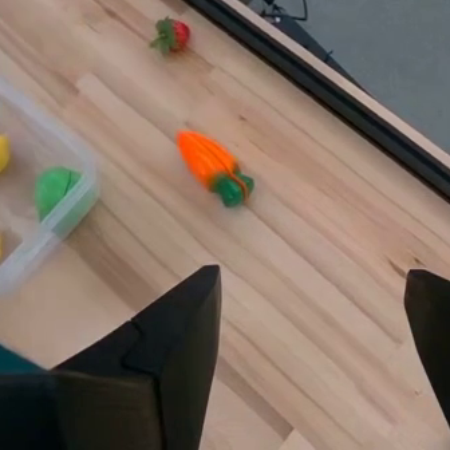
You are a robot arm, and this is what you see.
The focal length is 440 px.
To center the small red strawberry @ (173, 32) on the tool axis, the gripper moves 11.0cm left and 7.2cm up.
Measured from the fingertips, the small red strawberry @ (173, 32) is 41.9cm away.
